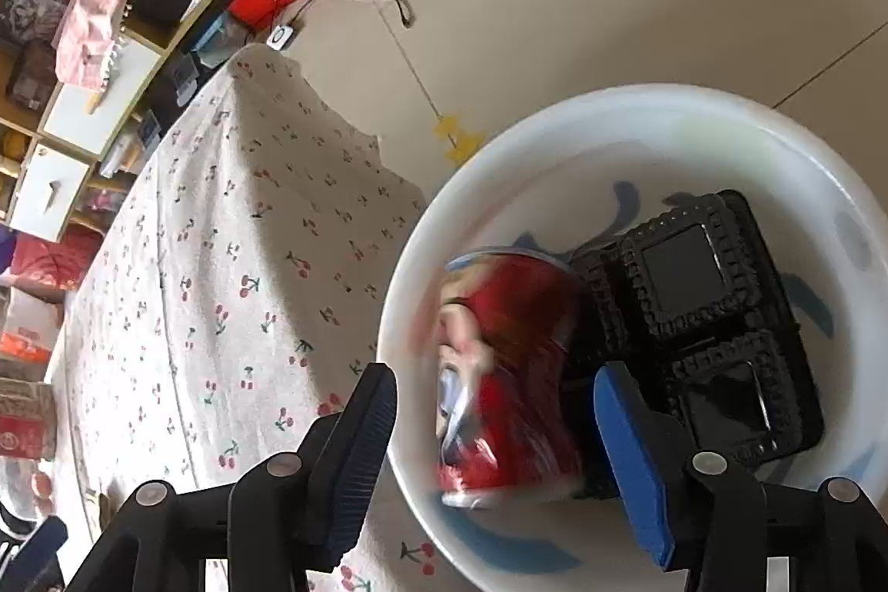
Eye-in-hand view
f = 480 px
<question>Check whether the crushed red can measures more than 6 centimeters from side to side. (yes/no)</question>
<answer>no</answer>
